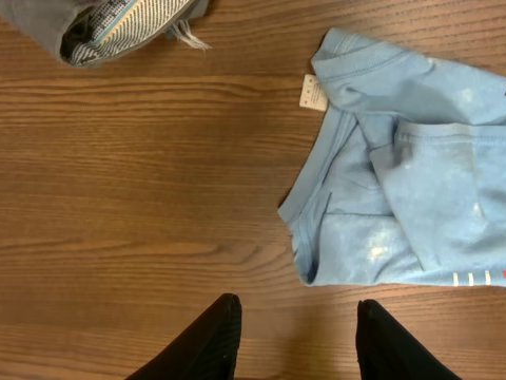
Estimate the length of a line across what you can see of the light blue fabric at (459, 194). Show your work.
Physical size ≈ 19.8 cm
Endpoints: (456, 285), (464, 66)
Apparent size = √((464 − 456)² + (285 − 66)²) = 219 px
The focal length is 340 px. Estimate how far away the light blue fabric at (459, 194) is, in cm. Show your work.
Depth = focal length × physical size / apparent size = 340 × 19.8 / 219 = 30.7 cm
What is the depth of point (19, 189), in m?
0.344
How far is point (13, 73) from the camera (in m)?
0.301
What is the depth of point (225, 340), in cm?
7.9
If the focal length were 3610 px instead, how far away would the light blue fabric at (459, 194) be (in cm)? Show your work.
Depth = focal length × physical size / apparent size = 3610 × 19.8 / 219 = 326.4 cm
